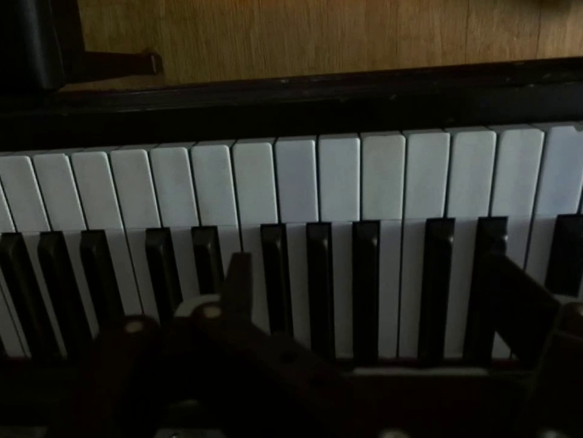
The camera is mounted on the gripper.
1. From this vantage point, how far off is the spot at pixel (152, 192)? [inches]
10.1 in.
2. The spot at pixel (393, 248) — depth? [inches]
Approximately 10.2 in.
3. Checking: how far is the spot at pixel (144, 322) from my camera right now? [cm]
The spot at pixel (144, 322) sits about 11.2 cm away.
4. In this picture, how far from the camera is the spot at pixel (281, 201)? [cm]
It's roughly 25.2 cm from the lens.
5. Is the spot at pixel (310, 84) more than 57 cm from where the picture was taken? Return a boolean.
False
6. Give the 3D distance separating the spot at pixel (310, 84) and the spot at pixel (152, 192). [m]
Approximately 0.115 m.
